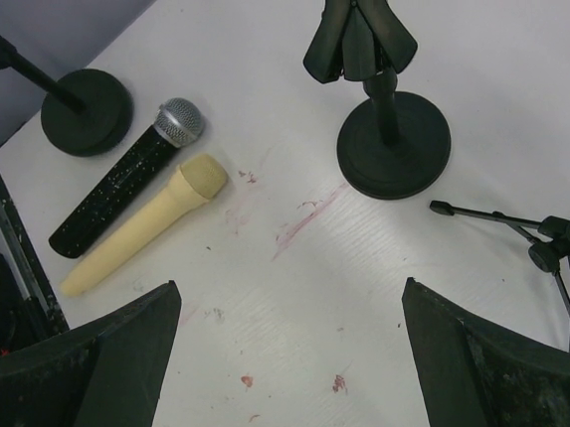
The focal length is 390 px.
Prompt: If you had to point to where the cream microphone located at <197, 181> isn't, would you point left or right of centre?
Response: right

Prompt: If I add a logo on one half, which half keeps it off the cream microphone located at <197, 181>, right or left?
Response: right

